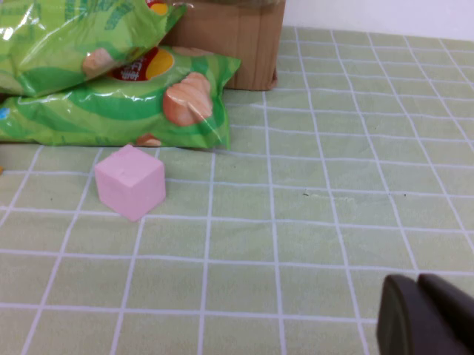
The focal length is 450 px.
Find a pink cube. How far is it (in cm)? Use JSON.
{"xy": [130, 175], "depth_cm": 30.9}
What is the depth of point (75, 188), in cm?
34.5
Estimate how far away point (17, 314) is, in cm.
26.4
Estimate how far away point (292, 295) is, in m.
0.29
